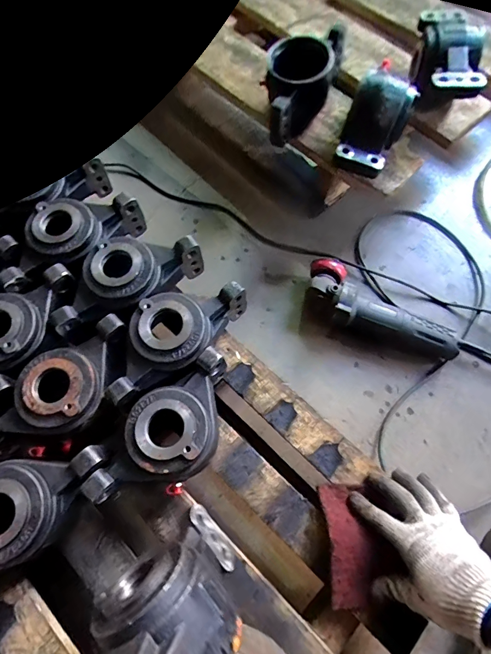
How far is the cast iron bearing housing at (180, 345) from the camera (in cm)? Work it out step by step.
Edge pixels: (106, 396), (244, 289)
Real size ≈ 24.0 cm
Size in pixels = sqrt((244 - 106)^2 + (396 - 289)^2) = 175 px
Focal length ≈ 390 px
Distance = focal length * real size / size in pixels = 390 * 24.0 / 175 = 53.5 cm
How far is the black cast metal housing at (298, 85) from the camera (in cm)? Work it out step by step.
Edge pixels: (302, 34), (281, 148)
Real size ≈ 19.8 cm
Size in pixels = sqrt((302 - 281)^2 + (148 - 34)^2) = 116 px
Distance = focal length * real size / size in pixels = 390 * 19.8 / 116 = 66.6 cm
